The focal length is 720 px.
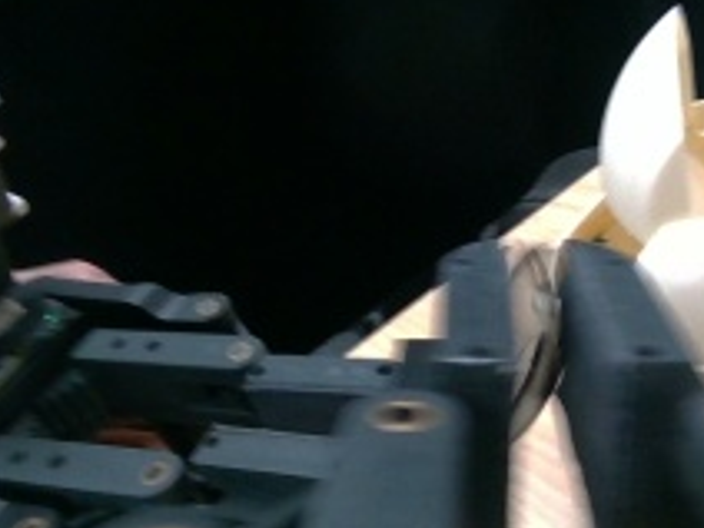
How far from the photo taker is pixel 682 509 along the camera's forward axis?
0.07m

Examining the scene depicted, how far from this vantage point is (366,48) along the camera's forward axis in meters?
1.48

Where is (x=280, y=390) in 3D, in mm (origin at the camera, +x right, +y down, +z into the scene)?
(-13, 24, 142)

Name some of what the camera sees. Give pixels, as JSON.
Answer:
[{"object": "spoon bowl", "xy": [536, 333]}]

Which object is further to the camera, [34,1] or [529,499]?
[34,1]

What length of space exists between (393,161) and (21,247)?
72.1cm

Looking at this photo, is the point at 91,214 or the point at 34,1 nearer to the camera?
the point at 34,1

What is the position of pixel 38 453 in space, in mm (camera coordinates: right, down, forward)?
(-59, 36, 151)

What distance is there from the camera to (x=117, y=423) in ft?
0.60

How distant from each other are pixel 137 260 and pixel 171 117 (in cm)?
27.0

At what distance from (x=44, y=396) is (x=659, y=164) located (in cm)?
17.2

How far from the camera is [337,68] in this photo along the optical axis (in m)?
1.47

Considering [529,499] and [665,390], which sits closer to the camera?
[665,390]

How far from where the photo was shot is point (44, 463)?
14.8 centimetres

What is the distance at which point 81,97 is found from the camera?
1.29m

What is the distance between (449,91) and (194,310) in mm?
1476

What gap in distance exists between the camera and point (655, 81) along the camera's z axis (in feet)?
0.69

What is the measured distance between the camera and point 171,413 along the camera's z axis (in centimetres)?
17.4
